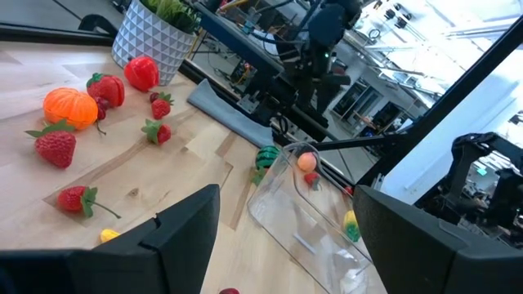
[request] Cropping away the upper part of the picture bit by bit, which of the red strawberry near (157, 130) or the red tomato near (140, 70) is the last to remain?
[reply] the red strawberry
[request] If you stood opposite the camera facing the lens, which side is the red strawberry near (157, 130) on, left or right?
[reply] right
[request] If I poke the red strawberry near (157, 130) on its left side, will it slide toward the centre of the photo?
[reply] yes
